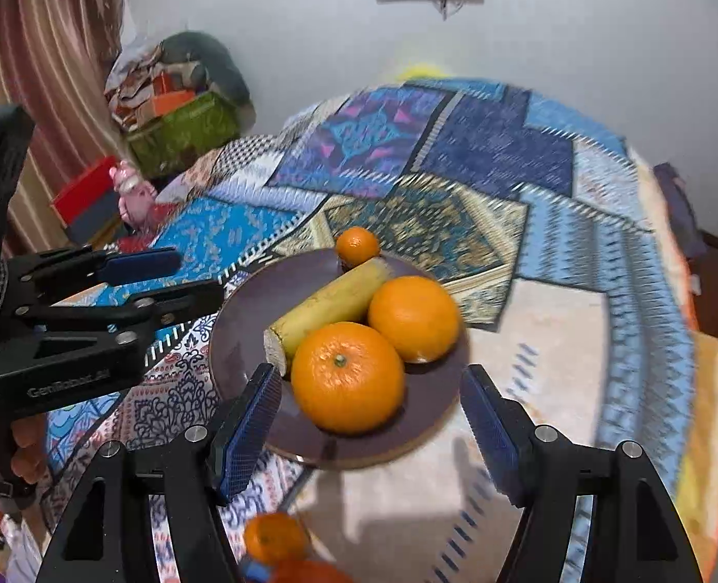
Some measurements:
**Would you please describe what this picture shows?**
Black gripper jaws reach towards a dark plate of orange fruits and a pale yellow-green cylindrical piece, set on a colourful patchwork cloth in a room with a pale wall.

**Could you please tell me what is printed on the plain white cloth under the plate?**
The cloth under the plate isn't plain white; it is a multicoloured patchwork with varied patterns.

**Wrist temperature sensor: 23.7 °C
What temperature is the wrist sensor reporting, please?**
23.7 °C

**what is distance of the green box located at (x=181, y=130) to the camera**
Approximately 114.0cm.

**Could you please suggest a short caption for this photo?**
Fruit between gripper jaws

